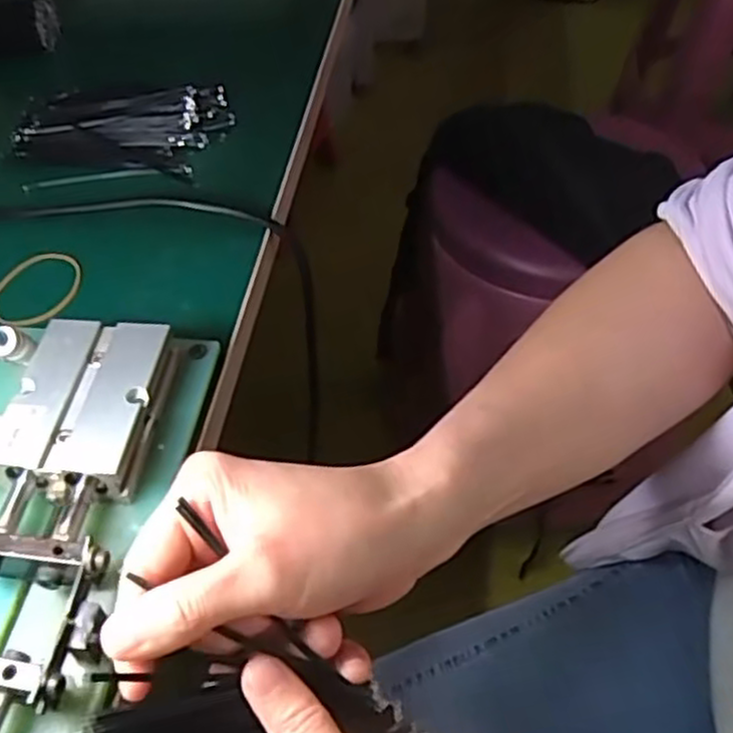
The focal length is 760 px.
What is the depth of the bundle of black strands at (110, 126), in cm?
45.5
